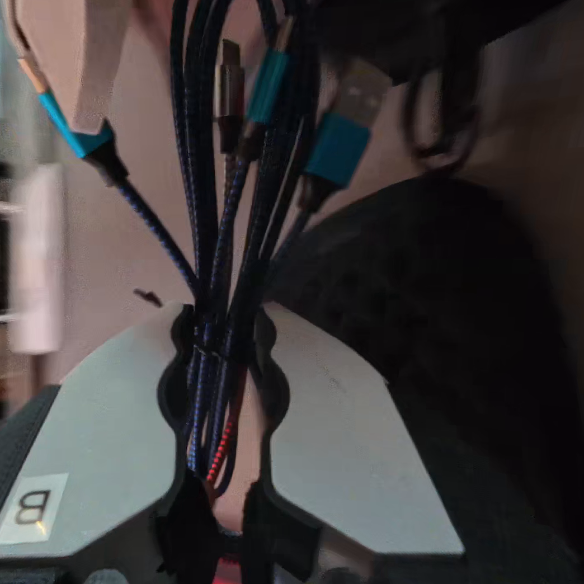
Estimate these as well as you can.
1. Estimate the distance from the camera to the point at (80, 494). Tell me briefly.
Looks like 6.4cm.
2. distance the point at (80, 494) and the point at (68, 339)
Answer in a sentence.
I'd say 44.9cm.
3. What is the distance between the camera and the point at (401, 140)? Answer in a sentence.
The point at (401, 140) sits about 19.3cm away.
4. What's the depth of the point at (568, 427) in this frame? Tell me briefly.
13.4cm from the camera.
